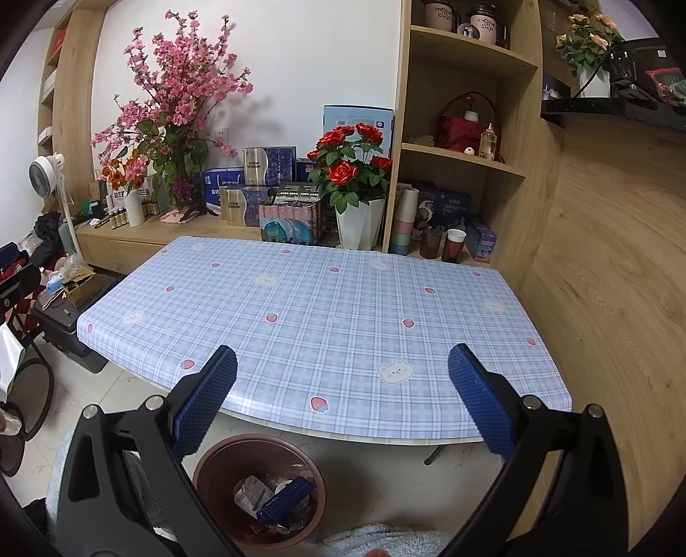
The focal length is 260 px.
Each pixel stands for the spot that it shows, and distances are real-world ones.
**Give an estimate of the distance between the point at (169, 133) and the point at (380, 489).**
1594mm.

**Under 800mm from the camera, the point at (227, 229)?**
No.

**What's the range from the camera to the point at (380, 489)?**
606mm.

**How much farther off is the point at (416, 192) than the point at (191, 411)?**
715mm.

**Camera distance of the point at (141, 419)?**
54mm.

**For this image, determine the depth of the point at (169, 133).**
871mm.

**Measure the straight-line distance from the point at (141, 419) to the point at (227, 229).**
1101mm.

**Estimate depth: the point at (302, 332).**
526mm.

